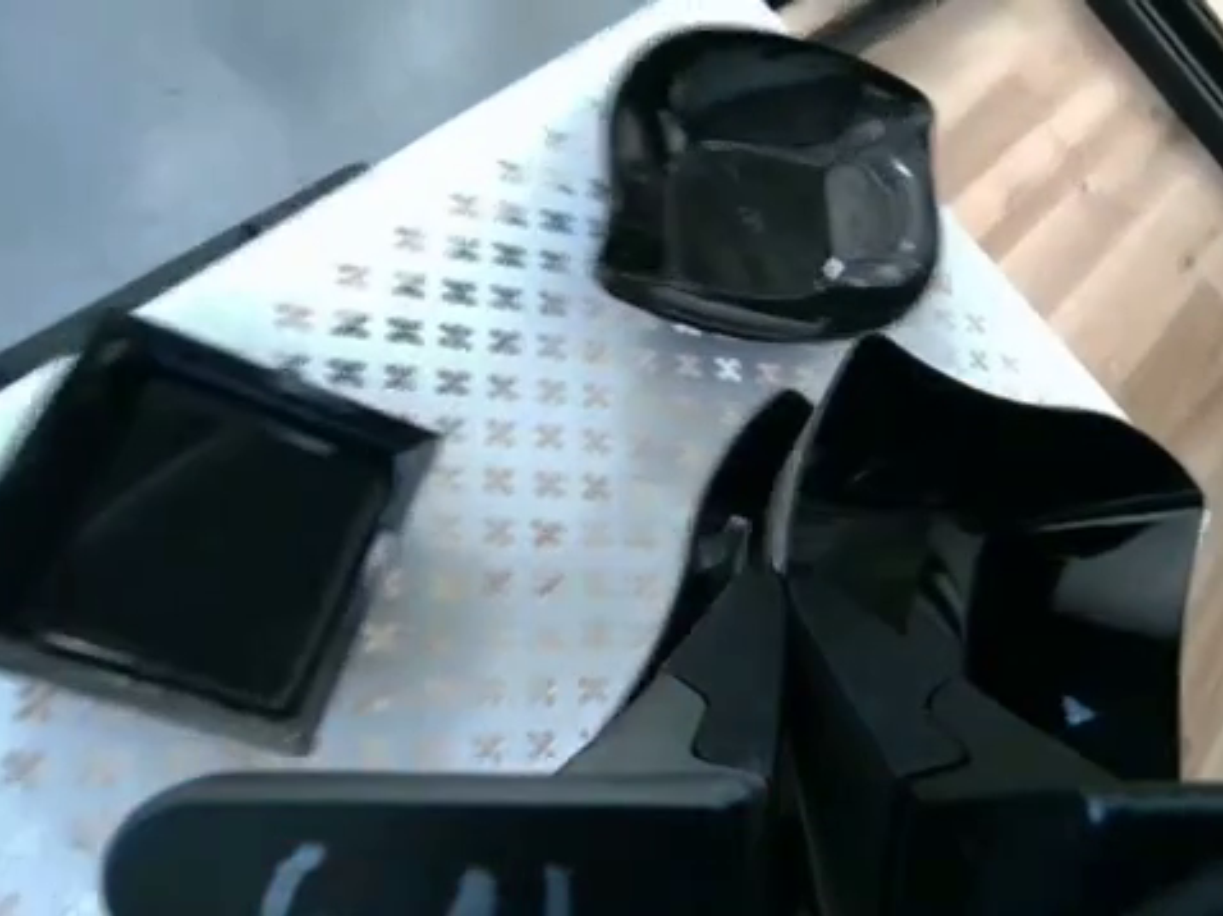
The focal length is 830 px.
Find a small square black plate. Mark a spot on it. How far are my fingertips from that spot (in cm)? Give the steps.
Where the fingertips would meet: pixel (793, 612), depth ~ 11.0 cm
Small square black plate: pixel (157, 571), depth ~ 14.6 cm
Forward = object depth - fingertip depth = 14.6 - 11.0 = 3.6 cm
Right of the fingertips ~ -10.9 cm
Down from the fingertips ~ -0.1 cm
Straight-line distance = sqrt(forward**2 + right**2 + down**2) = sqrt(3.6**2 + (-10.9)**2 + (-0.1)**2) = 11.5 cm
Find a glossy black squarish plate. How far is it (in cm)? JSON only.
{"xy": [771, 241], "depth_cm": 19.3}
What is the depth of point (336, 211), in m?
0.18
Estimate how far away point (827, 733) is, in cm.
8.0
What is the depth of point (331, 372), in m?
0.18
